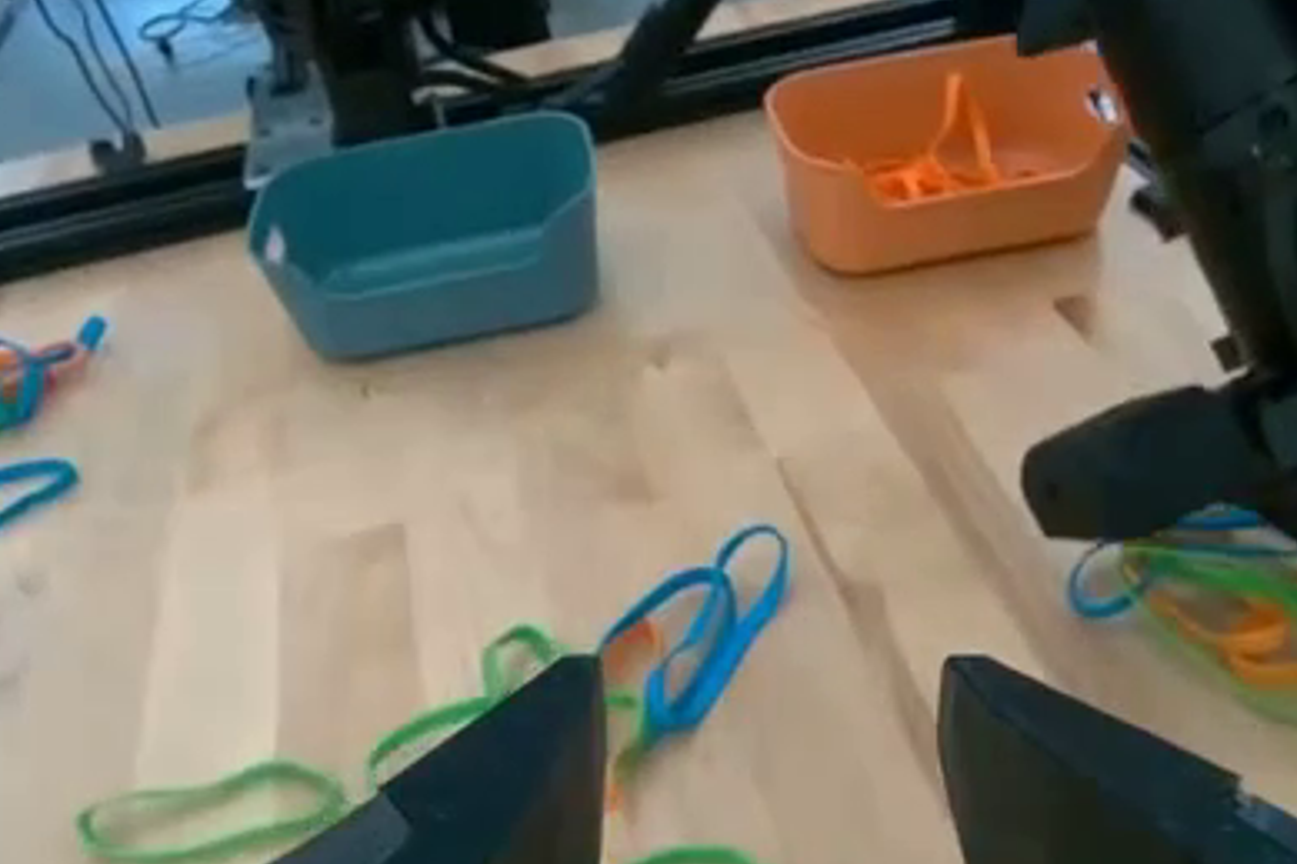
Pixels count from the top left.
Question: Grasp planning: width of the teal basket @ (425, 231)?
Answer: 14.4 cm

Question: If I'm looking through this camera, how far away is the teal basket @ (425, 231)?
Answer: 53.7 cm

